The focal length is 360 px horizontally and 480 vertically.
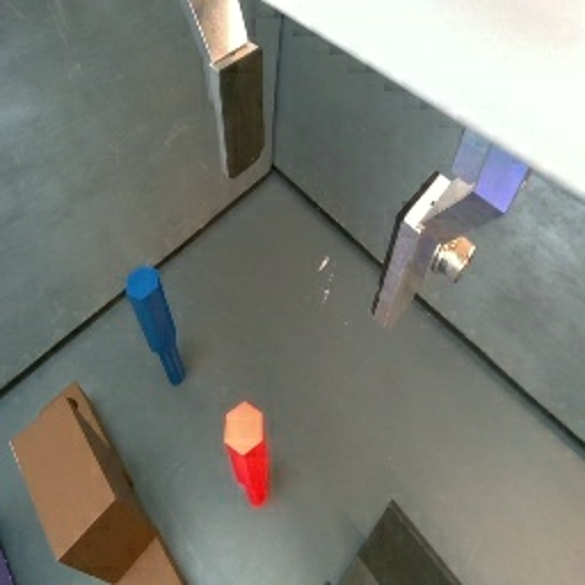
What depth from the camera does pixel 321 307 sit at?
0.350m

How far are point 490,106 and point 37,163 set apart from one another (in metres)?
0.357

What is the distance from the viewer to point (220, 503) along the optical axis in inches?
10.54

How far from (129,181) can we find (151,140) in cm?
3.9

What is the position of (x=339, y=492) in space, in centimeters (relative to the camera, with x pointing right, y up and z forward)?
(4.1, -11.2, 27.1)

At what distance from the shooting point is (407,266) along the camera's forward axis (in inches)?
4.69

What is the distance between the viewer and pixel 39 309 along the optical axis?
1.031ft

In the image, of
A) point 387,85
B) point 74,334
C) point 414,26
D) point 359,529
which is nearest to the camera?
point 414,26

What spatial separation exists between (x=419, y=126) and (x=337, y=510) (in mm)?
273

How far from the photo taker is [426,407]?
302 mm

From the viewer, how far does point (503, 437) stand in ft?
0.948

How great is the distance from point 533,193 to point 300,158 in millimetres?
235

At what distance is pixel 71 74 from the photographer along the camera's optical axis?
318 mm

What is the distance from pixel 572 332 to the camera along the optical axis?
28.0cm

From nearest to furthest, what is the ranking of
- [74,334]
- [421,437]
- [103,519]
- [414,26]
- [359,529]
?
[414,26], [103,519], [359,529], [421,437], [74,334]

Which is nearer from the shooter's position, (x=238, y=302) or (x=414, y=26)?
(x=414, y=26)

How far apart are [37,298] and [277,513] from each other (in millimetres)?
249

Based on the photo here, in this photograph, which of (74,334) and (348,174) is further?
(348,174)

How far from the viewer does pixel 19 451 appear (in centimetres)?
18.5

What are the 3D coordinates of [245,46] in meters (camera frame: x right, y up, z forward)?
(-0.017, 0.080, 0.152)

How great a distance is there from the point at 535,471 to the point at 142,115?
41.8 cm

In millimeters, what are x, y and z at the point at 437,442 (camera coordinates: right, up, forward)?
(123, -89, 288)

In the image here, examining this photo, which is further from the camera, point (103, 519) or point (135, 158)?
point (135, 158)
